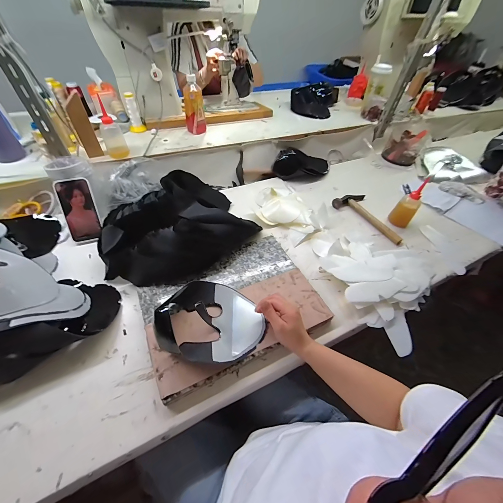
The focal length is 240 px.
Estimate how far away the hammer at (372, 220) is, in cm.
78.9
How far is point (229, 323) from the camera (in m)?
0.443
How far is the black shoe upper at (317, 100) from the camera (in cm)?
115.6
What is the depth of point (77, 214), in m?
0.633
